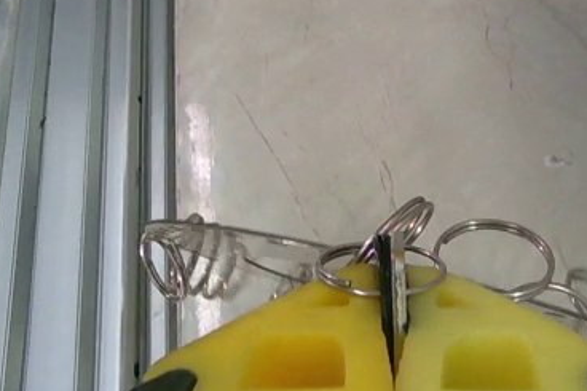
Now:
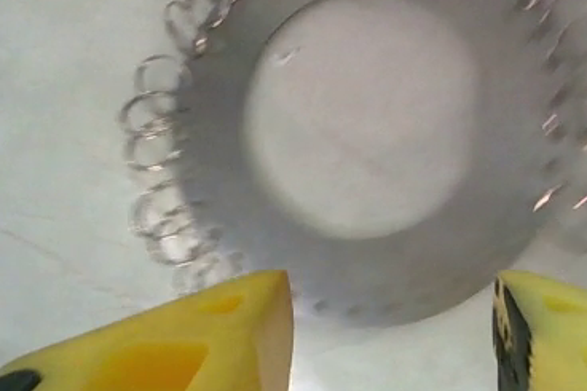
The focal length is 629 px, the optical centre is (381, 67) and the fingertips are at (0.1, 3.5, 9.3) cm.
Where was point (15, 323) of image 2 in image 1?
[236, 208]
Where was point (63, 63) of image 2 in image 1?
[378, 44]
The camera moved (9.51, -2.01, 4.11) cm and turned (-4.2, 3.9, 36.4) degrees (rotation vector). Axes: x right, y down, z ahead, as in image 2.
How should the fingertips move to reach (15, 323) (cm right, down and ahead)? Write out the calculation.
Same point in image 1: (236, 208)
Lens distortion: small
Without the rotation = (236, 208) rotated by (4.2, -3.9, -36.4) degrees = (294, 236)
Shift in x = 294 − 15 = 279 px
Pixels from centre = 294 − 381 = -87 px
Depth = (focal length × move right − pixels from centre × move ahead) ÷ shift = (629 × 9.51 − (-87) × 4.11) ÷ 279 = (5981.79 − (-357.57)) ÷ 279 = 6339.36 ÷ 279 = 22.7 cm
Right of the camera ≈ -13.4 cm
Down from the camera ≈ 9.3 cm
Offset = (right, down, depth) − fingertips = (-13.4, 9.3, 22.7) − (0.1, 3.5, 9.3) = (-13.5, 5.8, 13.4) cm
Between the fingers? no
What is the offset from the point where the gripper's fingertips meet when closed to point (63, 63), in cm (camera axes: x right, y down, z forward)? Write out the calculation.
Same point in image 1: (378, 44)
Lens distortion: small
Without the rotation = (378, 44) rotated by (4.2, -3.9, -36.4) degrees = (310, 20)
Shift in x = 310 − 63 = 247 px
Pixels from centre = 310 − 381 = -71 px
Depth = (focal length × move right − pixels from centre × move ahead) ÷ shift = (629 × 9.51 − (-71) × 4.11) ÷ 247 = (5981.79 − (-291.81)) ÷ 247 = 6273.6 ÷ 247 = 25.4 cm
Right of the camera ≈ -13.0 cm
Down from the camera ≈ -0.2 cm
Offset = (right, down, depth) − fingertips = (-13.0, -0.2, 25.4) − (0.1, 3.5, 9.3) = (-13.1, -3.7, 16.1) cm
Between the fingers? no
